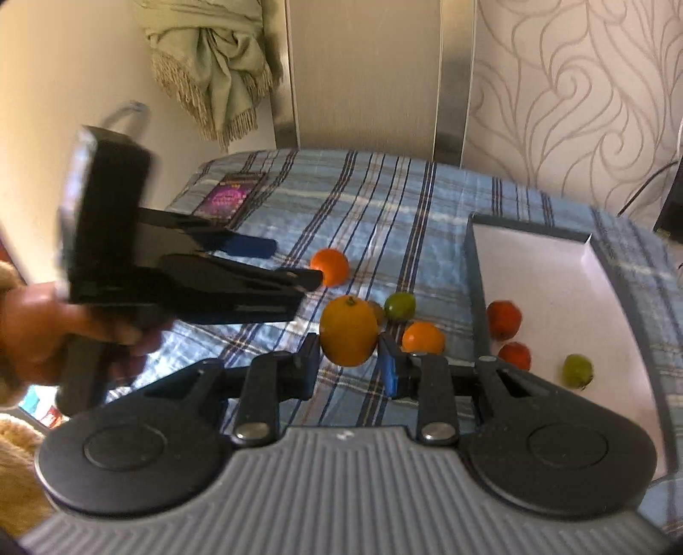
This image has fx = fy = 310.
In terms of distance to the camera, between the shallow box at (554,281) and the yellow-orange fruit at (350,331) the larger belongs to the shallow box.
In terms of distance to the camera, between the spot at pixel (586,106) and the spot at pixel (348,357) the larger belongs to the spot at pixel (586,106).
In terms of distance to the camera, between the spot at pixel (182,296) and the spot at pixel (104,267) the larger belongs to the spot at pixel (182,296).
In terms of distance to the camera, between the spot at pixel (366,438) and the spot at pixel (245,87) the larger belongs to the spot at pixel (245,87).
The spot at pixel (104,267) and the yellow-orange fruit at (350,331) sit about 0.11 metres from each other.
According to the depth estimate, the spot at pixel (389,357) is 0.10 metres from the camera.
